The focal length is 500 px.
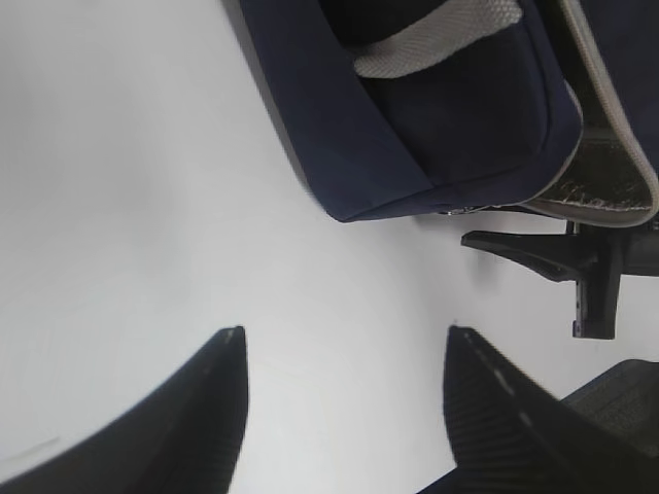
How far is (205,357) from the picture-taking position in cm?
10.0

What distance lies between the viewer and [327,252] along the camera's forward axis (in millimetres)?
345

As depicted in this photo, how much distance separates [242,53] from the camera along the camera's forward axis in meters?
0.325

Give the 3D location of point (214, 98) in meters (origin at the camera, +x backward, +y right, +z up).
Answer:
(-0.319, -0.072, 0.083)

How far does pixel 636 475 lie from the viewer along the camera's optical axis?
6.4cm

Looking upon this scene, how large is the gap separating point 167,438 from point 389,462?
325 mm

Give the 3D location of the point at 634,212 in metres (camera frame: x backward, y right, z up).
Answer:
(-0.235, 0.140, 0.008)

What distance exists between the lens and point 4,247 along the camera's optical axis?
0.281 metres

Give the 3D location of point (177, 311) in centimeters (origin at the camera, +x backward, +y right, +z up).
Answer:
(-31.2, -9.3, -5.0)

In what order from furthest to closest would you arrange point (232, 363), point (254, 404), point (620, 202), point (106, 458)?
point (254, 404)
point (620, 202)
point (232, 363)
point (106, 458)

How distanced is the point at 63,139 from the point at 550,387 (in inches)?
15.53

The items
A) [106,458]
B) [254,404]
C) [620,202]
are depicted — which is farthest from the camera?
[254,404]

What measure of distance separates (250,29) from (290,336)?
0.641 ft

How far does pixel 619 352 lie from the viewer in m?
0.437

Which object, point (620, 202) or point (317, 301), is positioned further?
point (317, 301)

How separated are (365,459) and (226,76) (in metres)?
0.275

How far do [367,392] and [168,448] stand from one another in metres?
0.301

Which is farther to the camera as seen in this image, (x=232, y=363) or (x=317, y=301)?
(x=317, y=301)

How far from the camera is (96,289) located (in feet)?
0.972

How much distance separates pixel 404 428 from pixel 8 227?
0.934 ft

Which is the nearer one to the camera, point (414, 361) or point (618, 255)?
point (618, 255)

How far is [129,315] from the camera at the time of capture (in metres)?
0.302

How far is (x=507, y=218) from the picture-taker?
0.397 metres
